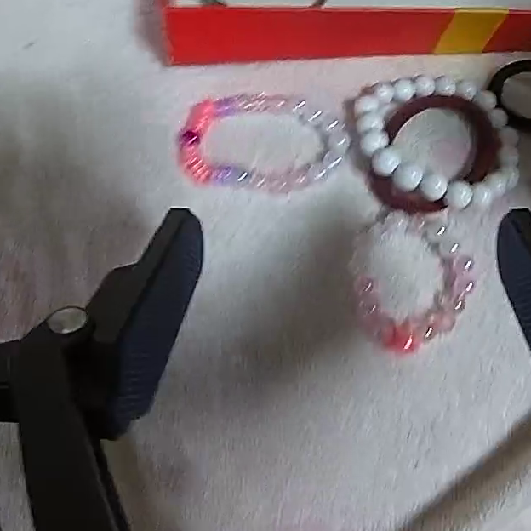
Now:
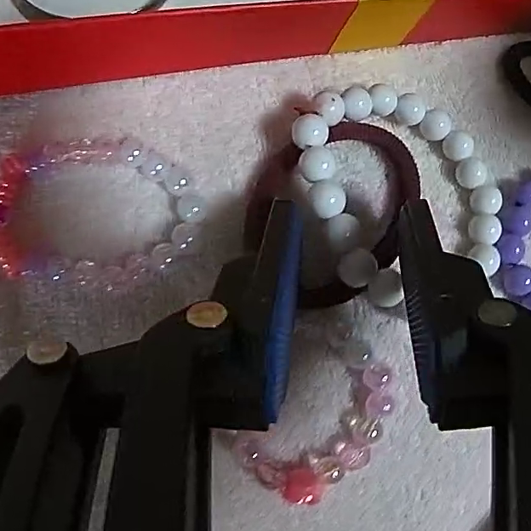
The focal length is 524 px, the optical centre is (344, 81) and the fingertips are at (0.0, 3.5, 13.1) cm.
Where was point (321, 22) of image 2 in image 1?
[428, 27]
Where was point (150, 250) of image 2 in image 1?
[306, 169]
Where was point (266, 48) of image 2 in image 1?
[389, 44]
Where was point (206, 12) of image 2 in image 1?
[351, 11]
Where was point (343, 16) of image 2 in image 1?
[443, 23]
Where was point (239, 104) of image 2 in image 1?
[369, 80]
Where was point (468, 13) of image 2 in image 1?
out of view
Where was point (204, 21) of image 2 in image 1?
[349, 18]
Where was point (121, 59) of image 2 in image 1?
[288, 41]
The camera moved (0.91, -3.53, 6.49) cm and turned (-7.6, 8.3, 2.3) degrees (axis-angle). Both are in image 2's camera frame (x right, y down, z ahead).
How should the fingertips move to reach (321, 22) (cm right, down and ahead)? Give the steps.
In image 1: (428, 27)
Lens distortion: small
With the camera's turn undone = (428, 27) rotated by (7.6, -8.3, -2.3) degrees = (349, -45)
Parallax in y = -45 - 22 = -67 px
Pixels from centre = -45 - 81 = -126 px
Depth = (focal length × move down - pixels from centre × move ahead) / parallax = (524 × (-3.53) - (-126) × 6.49) / (-67) = (-1849.72 - (-817.74)) / (-67) = -1031.98 / (-67) = 15.4 cm
Right of the camera = (x - centre x) × depth / focal length = (321 - 344) × 15.4 / 524 = -0.7 cm
Down from the camera = (y - centre y) × depth / focal length = (22 - 81) × 15.4 / 524 = -1.7 cm
Offset = (right, down, depth) - fingertips = (-0.7, -1.7, 15.4) - (0.0, 3.5, 13.1) = (-0.7, -5.2, 2.3) cm
Between the fingers? no
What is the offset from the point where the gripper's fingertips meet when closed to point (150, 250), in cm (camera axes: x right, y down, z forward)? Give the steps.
In image 1: (306, 169)
Lens distortion: too large to triangulate
Depth ≈ 12.2 cm
Right of the camera ≈ -5.0 cm
Down from the camera ≈ 4.3 cm
Offset = (right, down, depth) - fingertips = (-5.0, 4.3, 12.2) - (0.0, 3.5, 13.1) = (-5.0, 0.8, -0.9) cm
Between the fingers? maybe
